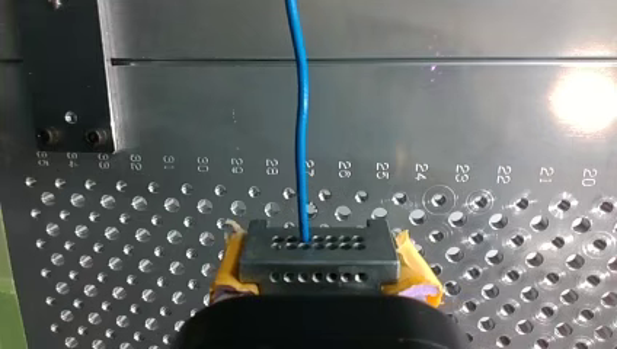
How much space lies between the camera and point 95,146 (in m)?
0.248

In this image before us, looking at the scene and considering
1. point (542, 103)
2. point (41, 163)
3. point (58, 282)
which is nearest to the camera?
point (542, 103)

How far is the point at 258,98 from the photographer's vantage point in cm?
23.1

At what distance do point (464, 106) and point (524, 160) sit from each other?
4.0cm

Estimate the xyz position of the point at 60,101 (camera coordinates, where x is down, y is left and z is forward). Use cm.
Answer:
(-4.8, 14.0, 24.6)

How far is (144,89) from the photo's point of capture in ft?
0.787

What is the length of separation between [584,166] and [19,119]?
0.308 metres

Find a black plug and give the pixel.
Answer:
(320, 252)

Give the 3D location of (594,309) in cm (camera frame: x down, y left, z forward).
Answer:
(6.5, -15.0, 23.2)

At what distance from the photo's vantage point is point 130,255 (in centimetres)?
26.9

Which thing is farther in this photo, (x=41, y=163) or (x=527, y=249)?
(x=41, y=163)

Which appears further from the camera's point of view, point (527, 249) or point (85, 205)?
point (85, 205)

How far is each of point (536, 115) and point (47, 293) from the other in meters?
0.308

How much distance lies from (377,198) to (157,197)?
12.7cm

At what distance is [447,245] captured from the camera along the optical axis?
9.28 inches

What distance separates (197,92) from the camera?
0.774ft

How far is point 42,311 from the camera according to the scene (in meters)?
0.291

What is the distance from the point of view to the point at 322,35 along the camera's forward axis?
218 millimetres
